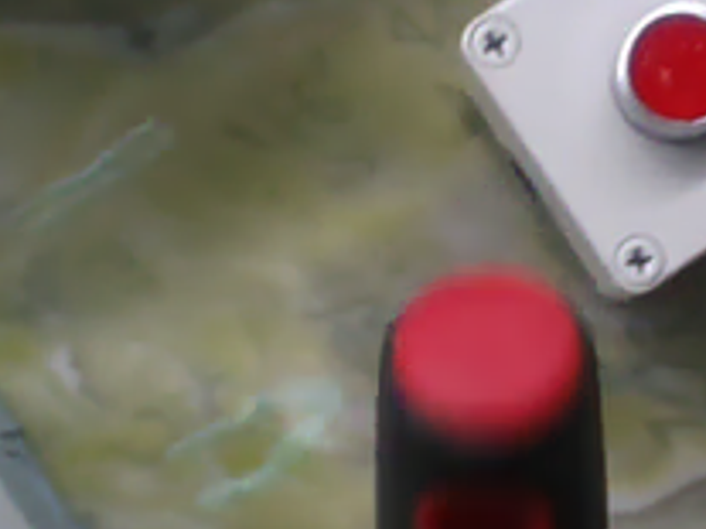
Between the red button at (677,76) and the green marbled table at (209,175), the distance is 15.1cm.
Relative to the camera, the green marbled table at (209,175) sits at a depth of 44.0cm.
The estimated depth of the red button at (677,76) from the camera is 33.9cm.
Comparing how far the spot at (492,114) and the spot at (288,510) are from the camera, the nearer is the spot at (492,114).
The spot at (598,254) sits 35.3cm from the camera.
Relative to the camera, the spot at (687,336) sits at a depth of 42.9cm.
